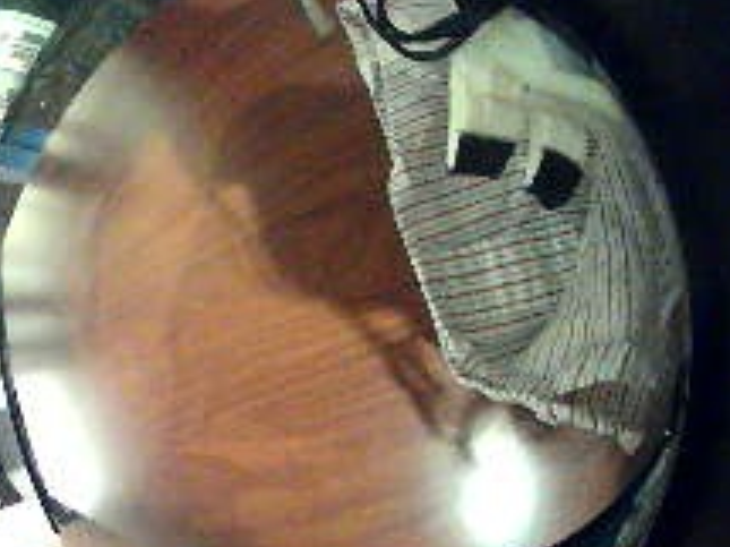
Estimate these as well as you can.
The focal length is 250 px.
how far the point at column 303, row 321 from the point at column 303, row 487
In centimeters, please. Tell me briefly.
9 cm
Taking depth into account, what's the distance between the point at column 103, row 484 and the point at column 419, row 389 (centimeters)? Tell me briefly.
31 cm or so.
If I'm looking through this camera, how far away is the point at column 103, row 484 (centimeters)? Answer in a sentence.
The camera is 10 cm from the point at column 103, row 484.
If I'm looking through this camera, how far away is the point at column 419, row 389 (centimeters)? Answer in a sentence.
Its depth is about 11 cm.
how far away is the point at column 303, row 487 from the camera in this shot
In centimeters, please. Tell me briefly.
Approximately 10 cm.
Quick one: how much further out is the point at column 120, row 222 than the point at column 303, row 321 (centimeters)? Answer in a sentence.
My estimate is 2 cm.
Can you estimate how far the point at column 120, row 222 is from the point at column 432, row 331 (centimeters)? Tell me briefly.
roughly 22 cm
